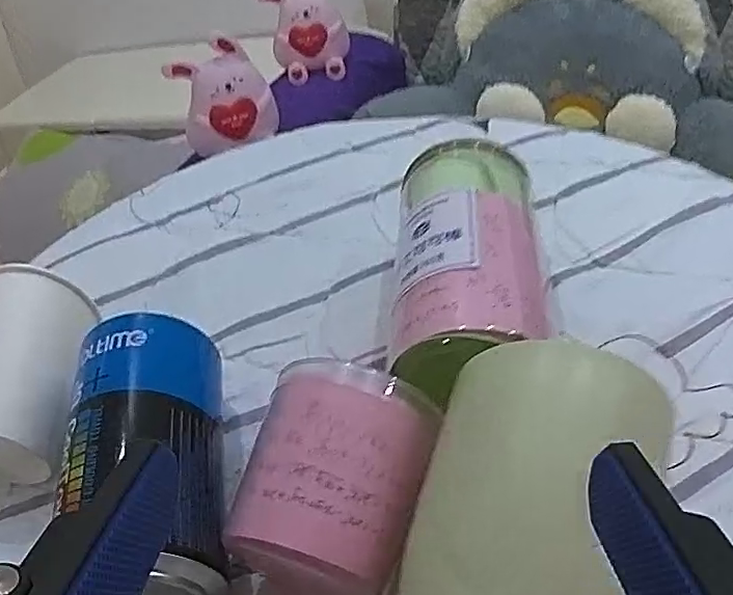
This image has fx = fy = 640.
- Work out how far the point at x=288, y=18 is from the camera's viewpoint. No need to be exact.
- about 0.87 m
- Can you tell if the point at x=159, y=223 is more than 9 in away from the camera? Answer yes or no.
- yes
